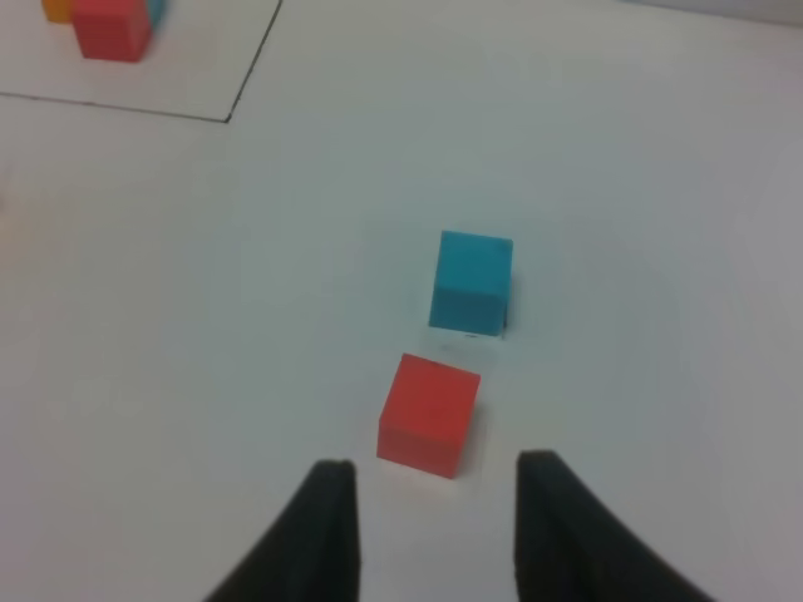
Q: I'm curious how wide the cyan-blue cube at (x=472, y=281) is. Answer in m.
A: 0.040 metres, roughly.
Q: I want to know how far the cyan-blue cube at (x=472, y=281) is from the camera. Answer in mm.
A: Somewhere near 411 millimetres.
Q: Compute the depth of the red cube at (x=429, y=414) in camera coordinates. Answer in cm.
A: Roughly 36.4 centimetres.
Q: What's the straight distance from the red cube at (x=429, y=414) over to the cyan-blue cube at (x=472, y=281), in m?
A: 0.084 metres or so.
